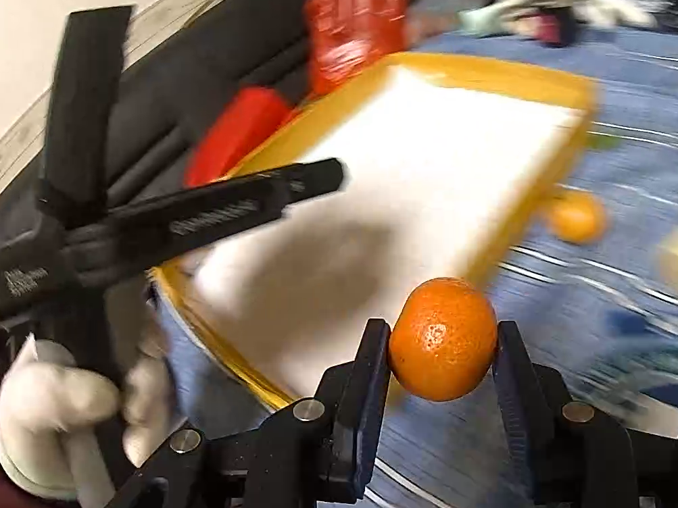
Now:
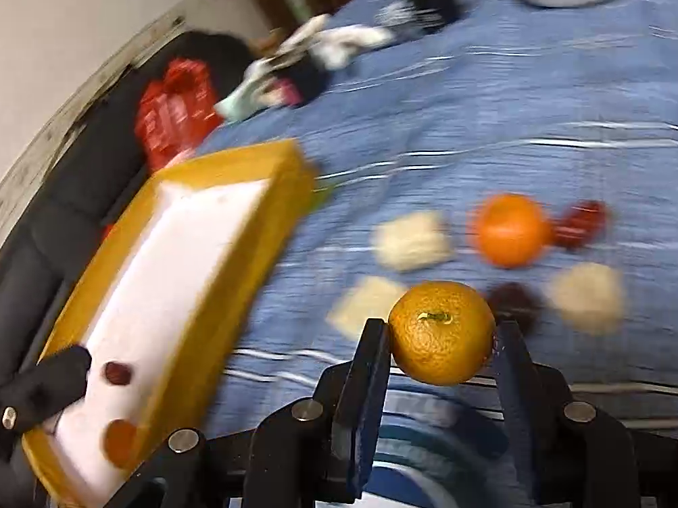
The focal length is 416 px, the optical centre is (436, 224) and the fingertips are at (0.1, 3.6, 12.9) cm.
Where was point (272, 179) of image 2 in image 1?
[581, 109]
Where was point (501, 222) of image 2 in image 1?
out of view
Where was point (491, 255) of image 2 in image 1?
out of view
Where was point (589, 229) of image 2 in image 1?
out of view
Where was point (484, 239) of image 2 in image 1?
out of view
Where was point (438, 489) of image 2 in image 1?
out of view
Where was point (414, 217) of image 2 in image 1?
out of view
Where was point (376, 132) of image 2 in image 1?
[647, 103]
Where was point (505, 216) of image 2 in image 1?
out of view
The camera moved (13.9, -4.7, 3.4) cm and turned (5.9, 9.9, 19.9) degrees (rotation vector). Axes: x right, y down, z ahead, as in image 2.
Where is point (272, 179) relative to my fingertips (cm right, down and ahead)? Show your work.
Match in image 1: (581, 109)
Lens distortion: too large to triangulate
Depth ~ 26.8 cm
Right of the camera ~ -11.2 cm
Down from the camera ~ -3.1 cm
From the fingertips = (right, down, depth) - fingertips = (-11.2, -3.1, 26.8) - (0.1, 3.6, 12.9) = (-11.3, -6.7, 13.9) cm
If I closed now, would that point be between the fingertips? no
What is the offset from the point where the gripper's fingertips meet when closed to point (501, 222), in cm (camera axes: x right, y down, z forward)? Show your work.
Match in image 1: out of view, so can't triangulate
Depth ~ 18.5 cm
Right of the camera = (x - centre x) * depth / focal length = (501 - 436) * 18.5 / 416 = 2.9 cm
Down from the camera = (y - centre y) * depth / focal length = (222 - 224) * 18.5 / 416 = -0.1 cm
From the fingertips = (right, down, depth) - fingertips = (2.9, -0.1, 18.5) - (0.1, 3.6, 12.9) = (2.8, -3.7, 5.6) cm
If I closed now, would that point be between the fingertips? no
